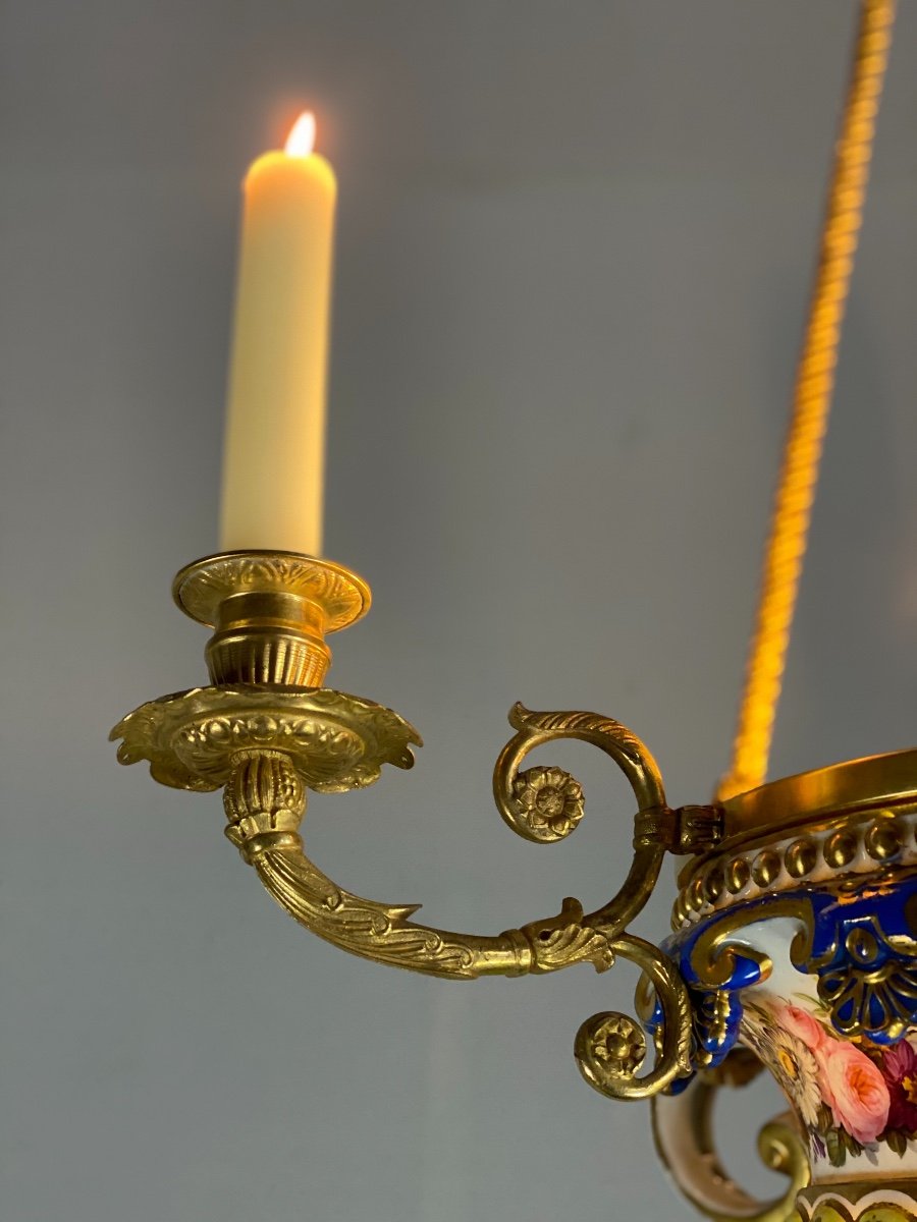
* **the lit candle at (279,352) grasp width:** 2.2 centimetres.
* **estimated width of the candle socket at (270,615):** 4.2 centimetres.
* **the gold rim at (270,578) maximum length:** 4.6 centimetres.
